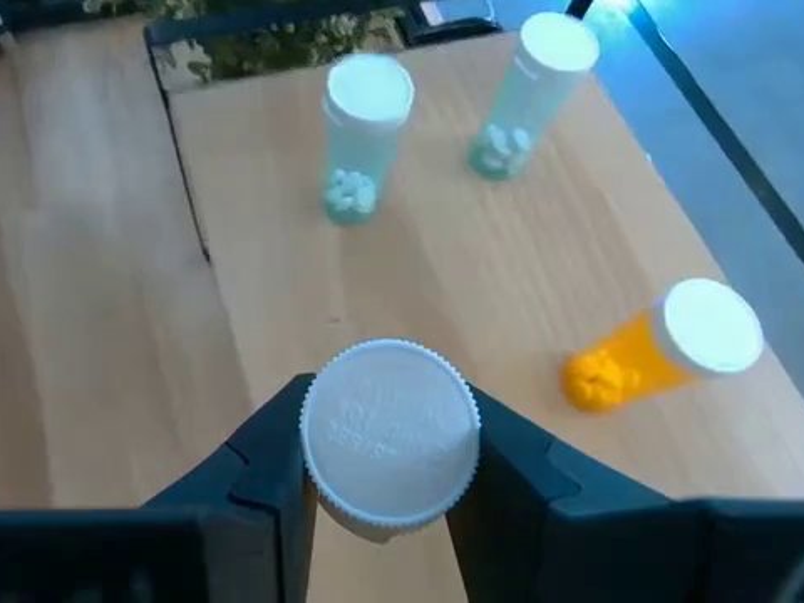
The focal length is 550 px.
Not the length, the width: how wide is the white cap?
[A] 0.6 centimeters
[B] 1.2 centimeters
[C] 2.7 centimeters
C
